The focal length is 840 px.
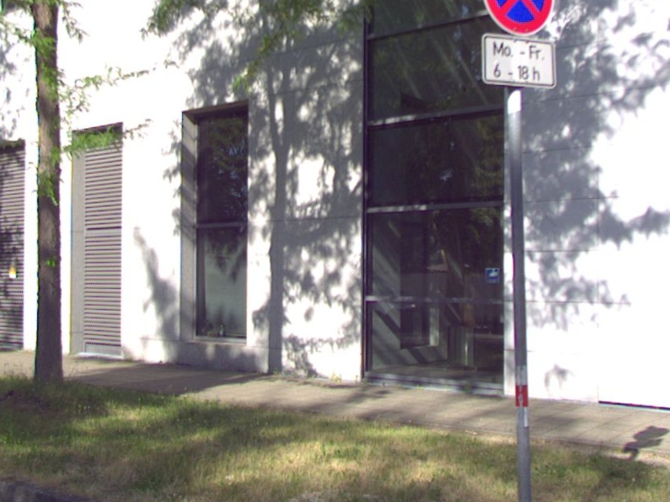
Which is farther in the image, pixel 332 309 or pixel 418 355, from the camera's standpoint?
pixel 418 355

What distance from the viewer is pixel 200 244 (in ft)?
46.7

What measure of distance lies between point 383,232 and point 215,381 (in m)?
3.19

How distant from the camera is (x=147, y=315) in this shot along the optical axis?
47.1 ft

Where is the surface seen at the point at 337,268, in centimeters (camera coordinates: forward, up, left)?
(1209, -25, -2)

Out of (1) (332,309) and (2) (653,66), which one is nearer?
(2) (653,66)

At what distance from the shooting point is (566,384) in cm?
1017

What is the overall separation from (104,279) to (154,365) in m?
2.43

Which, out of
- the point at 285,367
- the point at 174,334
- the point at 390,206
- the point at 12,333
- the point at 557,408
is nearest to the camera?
the point at 557,408

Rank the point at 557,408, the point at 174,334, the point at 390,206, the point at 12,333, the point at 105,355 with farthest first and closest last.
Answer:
the point at 12,333 > the point at 105,355 > the point at 174,334 > the point at 390,206 > the point at 557,408

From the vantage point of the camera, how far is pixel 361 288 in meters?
11.9

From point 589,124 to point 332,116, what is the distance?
3.68 m

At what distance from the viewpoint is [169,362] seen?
1394cm

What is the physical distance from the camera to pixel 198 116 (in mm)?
14259

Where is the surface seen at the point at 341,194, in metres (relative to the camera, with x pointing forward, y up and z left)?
(12.07, 0.78, -0.08)

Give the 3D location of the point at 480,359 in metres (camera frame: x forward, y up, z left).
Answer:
(15.05, -1.85, -2.53)

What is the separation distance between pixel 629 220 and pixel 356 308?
12.5ft

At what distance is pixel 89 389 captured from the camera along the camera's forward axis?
10.3m

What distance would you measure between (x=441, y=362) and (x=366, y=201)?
410cm

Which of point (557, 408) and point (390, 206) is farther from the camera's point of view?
point (390, 206)

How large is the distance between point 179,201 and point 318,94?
3.19 metres

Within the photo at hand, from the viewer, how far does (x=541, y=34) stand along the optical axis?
4.15m

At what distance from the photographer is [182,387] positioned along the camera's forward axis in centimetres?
1091
